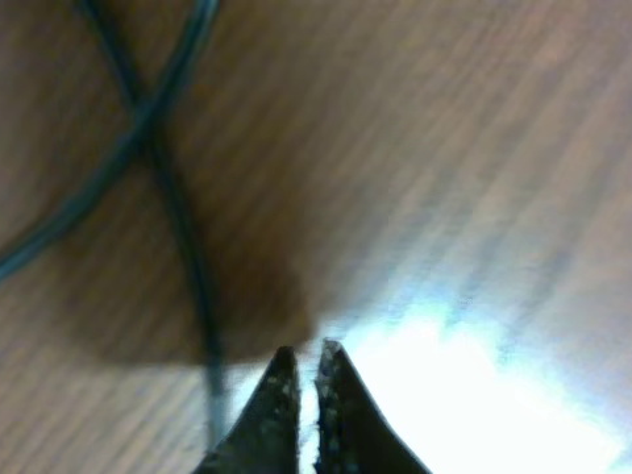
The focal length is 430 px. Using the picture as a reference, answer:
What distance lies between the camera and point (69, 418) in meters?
0.106

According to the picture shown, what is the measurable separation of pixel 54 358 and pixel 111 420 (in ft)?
0.070

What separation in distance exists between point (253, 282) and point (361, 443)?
2.01 inches

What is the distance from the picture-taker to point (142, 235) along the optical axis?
0.325ft

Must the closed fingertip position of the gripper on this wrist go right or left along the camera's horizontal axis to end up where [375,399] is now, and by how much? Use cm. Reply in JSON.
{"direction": "right", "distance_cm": 1.9}

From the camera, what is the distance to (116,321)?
103 mm

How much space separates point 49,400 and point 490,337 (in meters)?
0.114

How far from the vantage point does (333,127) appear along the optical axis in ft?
0.324

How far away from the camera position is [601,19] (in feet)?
0.327

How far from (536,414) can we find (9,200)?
143 mm

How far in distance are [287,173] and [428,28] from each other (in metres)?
0.045

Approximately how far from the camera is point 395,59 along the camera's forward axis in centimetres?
9.7

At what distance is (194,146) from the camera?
0.096 m

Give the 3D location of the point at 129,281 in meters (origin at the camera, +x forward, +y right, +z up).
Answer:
(0.101, -0.045, -0.011)

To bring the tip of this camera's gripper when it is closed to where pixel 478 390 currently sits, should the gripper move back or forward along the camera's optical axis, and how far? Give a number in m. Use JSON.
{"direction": "forward", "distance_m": 0.019}

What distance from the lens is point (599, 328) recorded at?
11.4 cm

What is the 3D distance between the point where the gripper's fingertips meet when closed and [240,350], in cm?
2.0

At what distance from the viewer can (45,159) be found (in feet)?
0.309

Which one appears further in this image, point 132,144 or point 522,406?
point 522,406

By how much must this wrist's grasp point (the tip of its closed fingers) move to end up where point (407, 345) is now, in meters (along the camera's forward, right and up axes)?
(0.015, 0.027, 0.007)

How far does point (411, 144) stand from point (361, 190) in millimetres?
16

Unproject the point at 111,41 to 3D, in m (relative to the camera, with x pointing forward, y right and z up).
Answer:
(0.091, -0.045, 0.043)

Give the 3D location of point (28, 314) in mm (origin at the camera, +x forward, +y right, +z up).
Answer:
(101, -70, -19)
